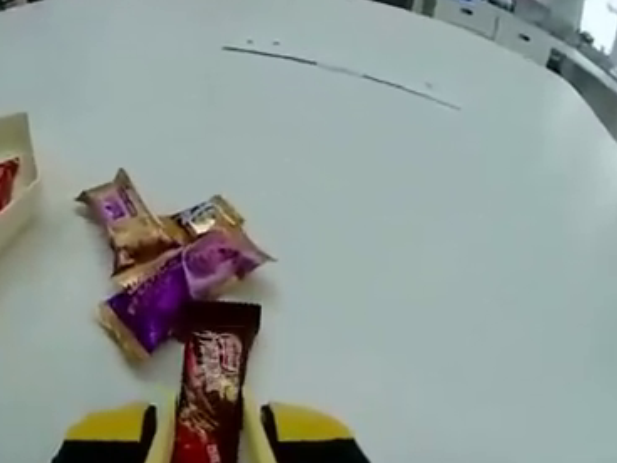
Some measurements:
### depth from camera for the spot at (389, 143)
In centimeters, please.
roughly 28.9 cm

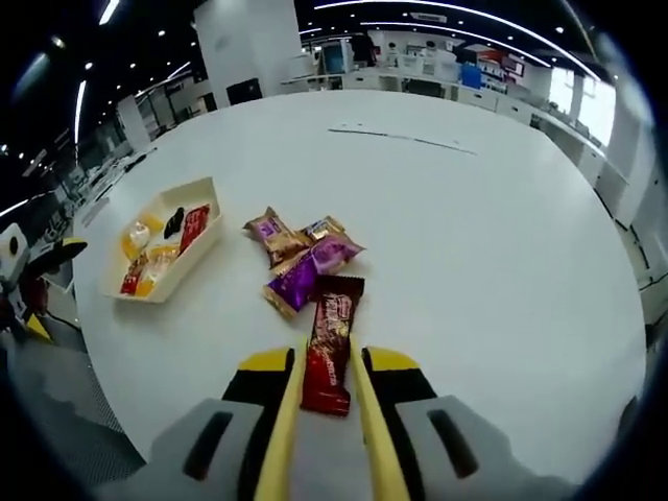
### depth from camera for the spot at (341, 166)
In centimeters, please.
roughly 30.0 cm

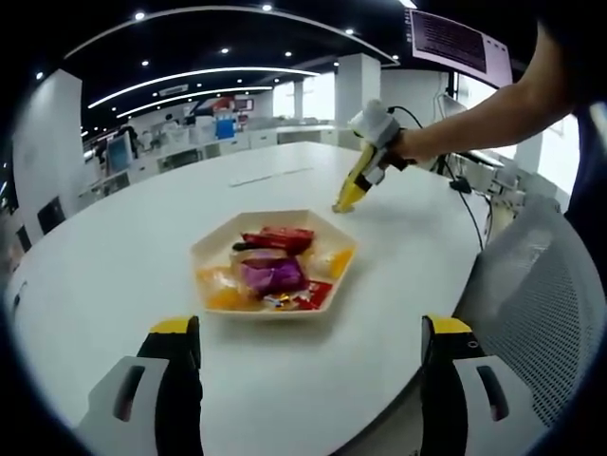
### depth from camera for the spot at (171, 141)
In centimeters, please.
roughly 171.2 cm

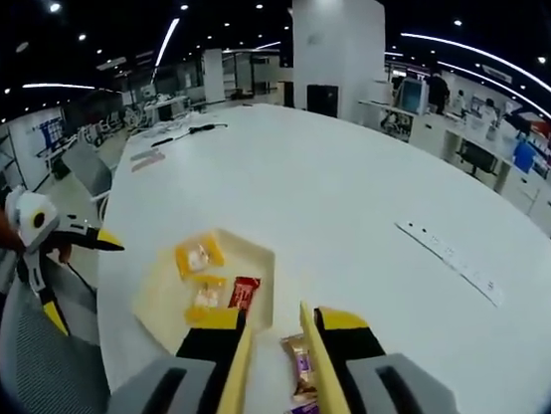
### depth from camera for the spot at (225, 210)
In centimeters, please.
roughly 44.2 cm

